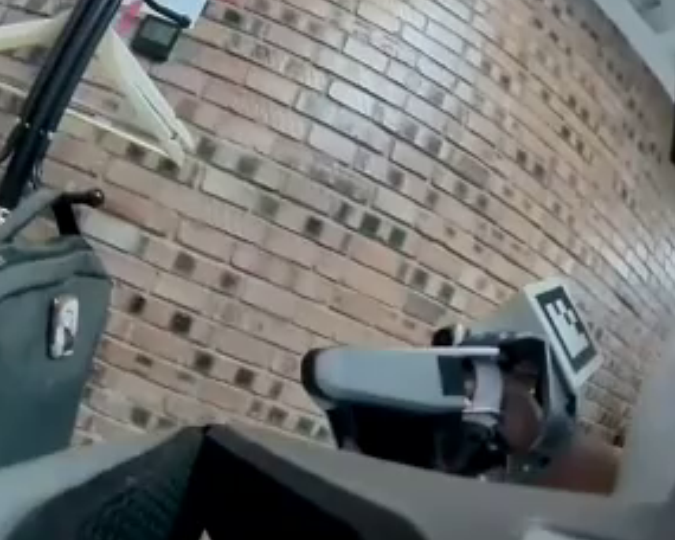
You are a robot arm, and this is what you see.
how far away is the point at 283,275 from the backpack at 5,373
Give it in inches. 22.4 inches
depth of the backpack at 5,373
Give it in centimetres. 23.0 centimetres
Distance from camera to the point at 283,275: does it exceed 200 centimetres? no
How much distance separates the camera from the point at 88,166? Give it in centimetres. 58.1 centimetres
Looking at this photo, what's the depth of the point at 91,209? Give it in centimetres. 59.1 centimetres
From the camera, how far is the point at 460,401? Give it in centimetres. 17.7 centimetres
